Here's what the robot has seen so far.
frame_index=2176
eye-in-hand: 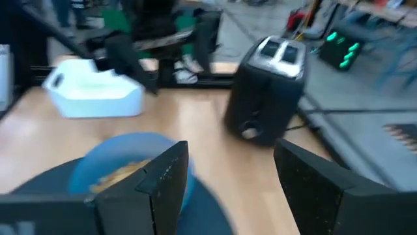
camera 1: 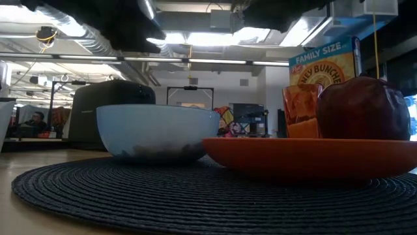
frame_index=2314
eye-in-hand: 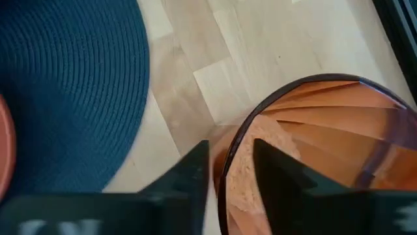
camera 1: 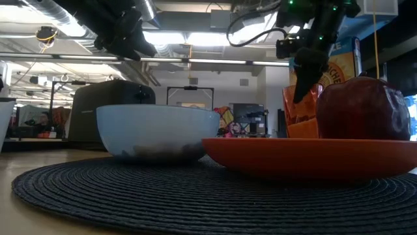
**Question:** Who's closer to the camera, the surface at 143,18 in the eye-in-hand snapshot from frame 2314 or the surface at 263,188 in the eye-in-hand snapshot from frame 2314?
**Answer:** The surface at 263,188 in the eye-in-hand snapshot from frame 2314.

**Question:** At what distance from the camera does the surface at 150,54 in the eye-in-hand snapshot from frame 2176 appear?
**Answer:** 11.4in.

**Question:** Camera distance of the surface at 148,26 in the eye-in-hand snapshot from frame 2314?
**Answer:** 9.0in.

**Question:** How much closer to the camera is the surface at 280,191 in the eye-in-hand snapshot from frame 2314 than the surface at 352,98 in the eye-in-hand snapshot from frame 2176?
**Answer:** 98.8in.

